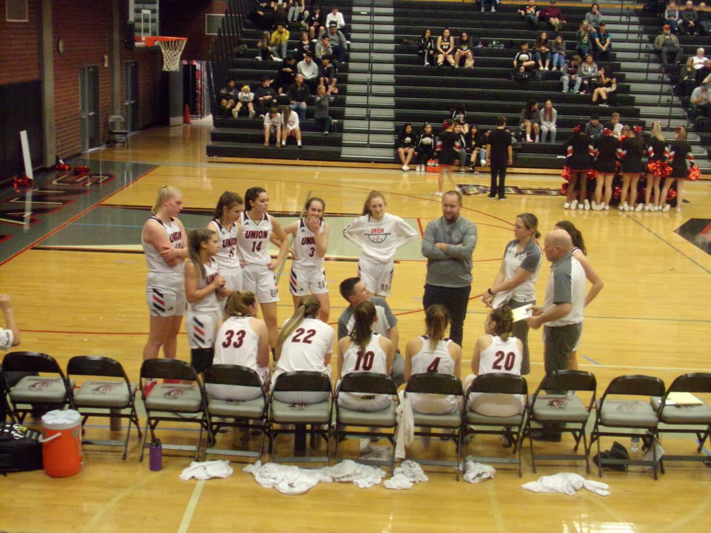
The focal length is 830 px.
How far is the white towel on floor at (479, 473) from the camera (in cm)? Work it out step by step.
Edges: (464, 471), (496, 471)
Actual size ≈ 22.7 cm
Size in pixels = 496 - 464 = 32 px
Distance = focal length · actual size / size in pixels = 830 · 22.7 / 32 = 588.8 cm
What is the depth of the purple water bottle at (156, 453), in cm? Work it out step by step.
Edges: (155, 439), (155, 471)
Actual size ≈ 22.5 cm
Size in pixels = 471 - 439 = 32 px
Distance = focal length · actual size / size in pixels = 830 · 22.5 / 32 = 583.6 cm
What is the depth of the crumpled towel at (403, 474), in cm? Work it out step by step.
Edges: (383, 485), (422, 468)
Actual size ≈ 29.6 cm
Size in pixels = √((422 - 383)² + (485 - 468)²) = 43 px
Distance = focal length · actual size / size in pixels = 830 · 29.6 / 43 = 571.3 cm
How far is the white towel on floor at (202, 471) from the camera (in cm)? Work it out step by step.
Edges: (179, 474), (233, 471)
Actual size ≈ 37.1 cm
Size in pixels = √((233 - 179)² + (474 - 471)²) = 54 px
Distance = focal length · actual size / size in pixels = 830 · 37.1 / 54 = 570.2 cm
